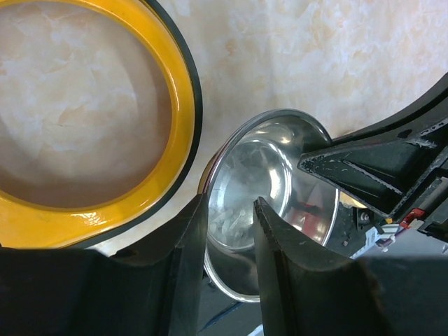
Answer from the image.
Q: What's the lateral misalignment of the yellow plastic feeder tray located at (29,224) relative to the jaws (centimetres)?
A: Left: 11.8 centimetres.
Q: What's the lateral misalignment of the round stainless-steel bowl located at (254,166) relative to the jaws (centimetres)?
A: Right: 2.0 centimetres.
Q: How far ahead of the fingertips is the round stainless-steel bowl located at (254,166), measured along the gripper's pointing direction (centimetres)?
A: 6.3 centimetres.
